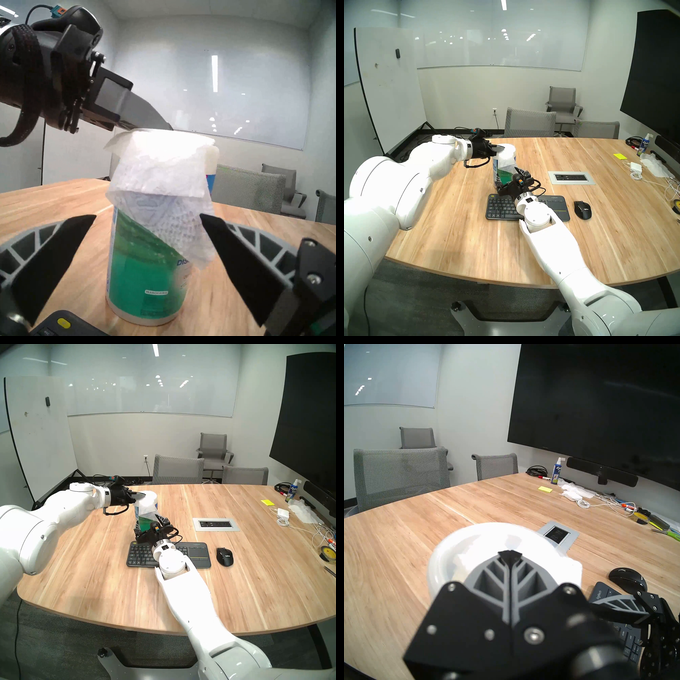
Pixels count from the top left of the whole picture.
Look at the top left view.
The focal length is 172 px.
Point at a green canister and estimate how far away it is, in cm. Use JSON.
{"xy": [143, 270], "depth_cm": 15.9}
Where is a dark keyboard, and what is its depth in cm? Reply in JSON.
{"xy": [60, 329], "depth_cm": 13.4}
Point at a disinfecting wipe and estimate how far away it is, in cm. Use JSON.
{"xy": [157, 176], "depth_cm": 12.7}
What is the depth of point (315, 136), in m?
1.666
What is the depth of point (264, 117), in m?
2.090
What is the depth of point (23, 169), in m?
1.696
